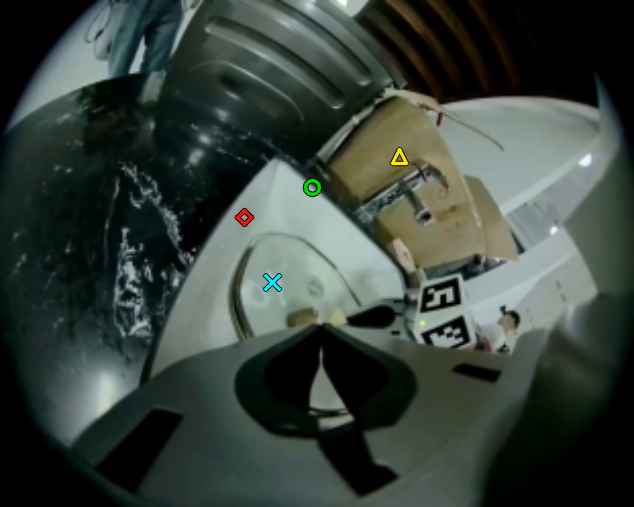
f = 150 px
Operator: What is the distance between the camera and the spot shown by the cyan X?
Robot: About 240 millimeters.
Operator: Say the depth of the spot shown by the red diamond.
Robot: About 172 millimeters.
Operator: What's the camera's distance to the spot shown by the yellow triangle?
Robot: About 268 millimeters.
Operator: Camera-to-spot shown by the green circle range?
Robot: About 250 millimeters.
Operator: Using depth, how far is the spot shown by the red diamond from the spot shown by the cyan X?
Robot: About 118 millimeters.
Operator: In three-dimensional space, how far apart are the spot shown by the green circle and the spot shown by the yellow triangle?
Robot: About 210 millimeters.
